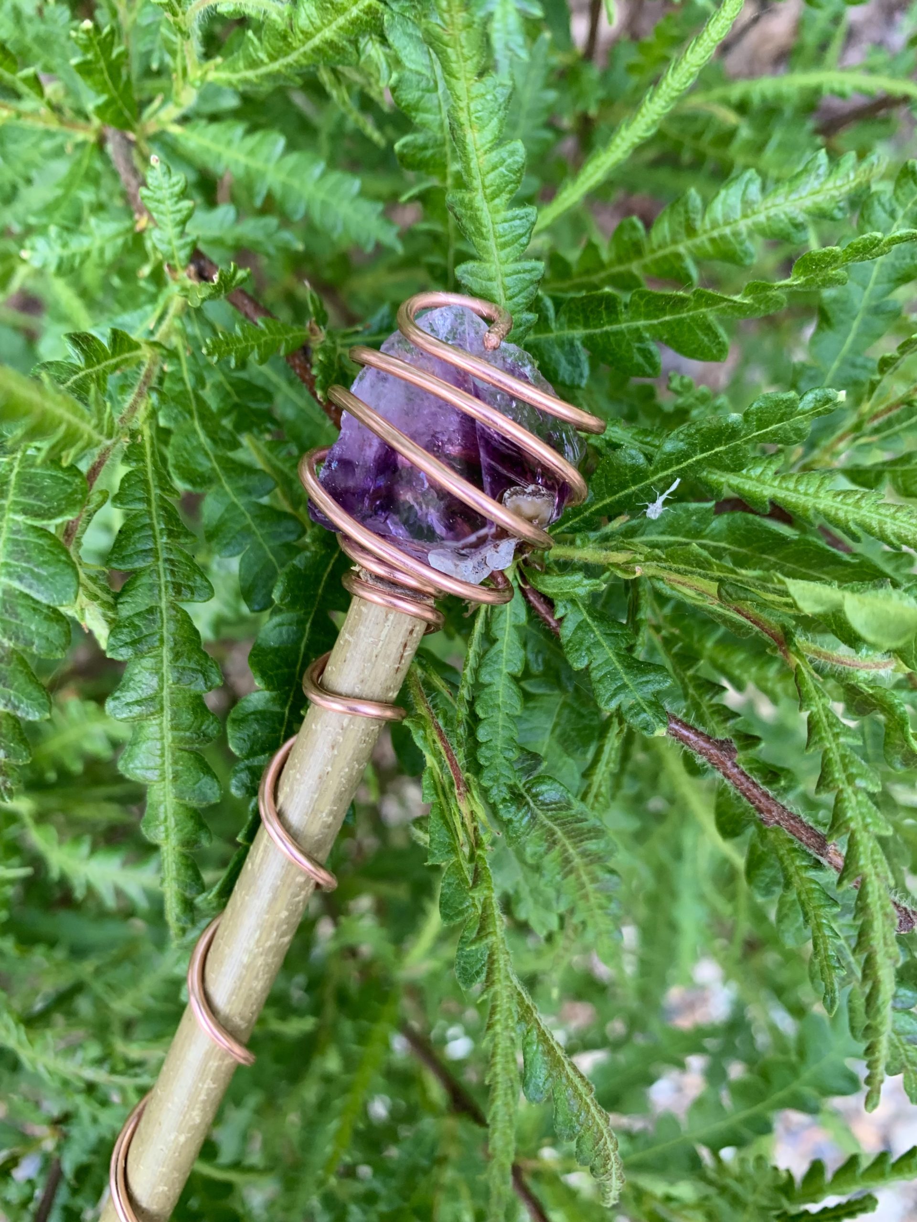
depth at the green fern frond located at (164, 671): 17.4 centimeters.
required jaw opening for the purple gemstone located at (456, 447): 3.7 centimeters.
object width the green fern frond located at (164, 671): 1.4 centimeters.
the green fern frond located at (164, 671) max extent: 7.9 centimeters.
the purple gemstone located at (456, 447) distance from lens: 16.0 centimeters.
3D distance between the green fern frond located at (164, 671) and the reddish brown twig located at (208, 267): 8.9 centimeters.
distance from the purple gemstone located at (456, 447) to the copper wire located at (388, 585): 2.2 centimeters.
